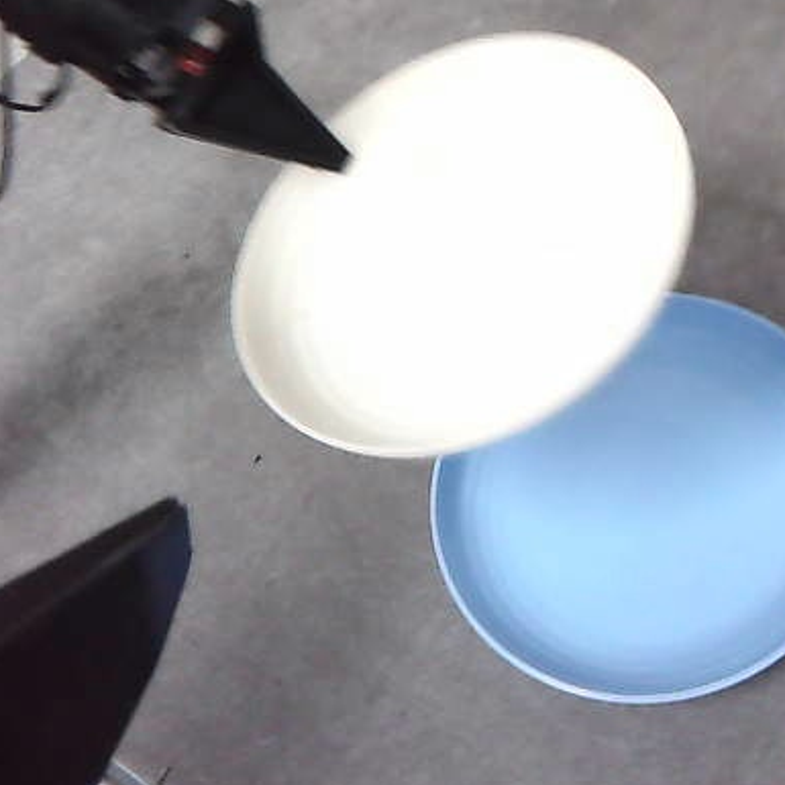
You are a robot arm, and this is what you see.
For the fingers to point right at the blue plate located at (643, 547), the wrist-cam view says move down.
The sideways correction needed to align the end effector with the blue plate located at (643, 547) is 5.4 cm right.
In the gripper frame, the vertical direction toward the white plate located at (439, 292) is down.
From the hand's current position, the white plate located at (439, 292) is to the left.
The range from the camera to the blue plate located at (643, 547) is 42.3 cm.
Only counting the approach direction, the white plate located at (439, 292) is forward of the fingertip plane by 25.9 cm.
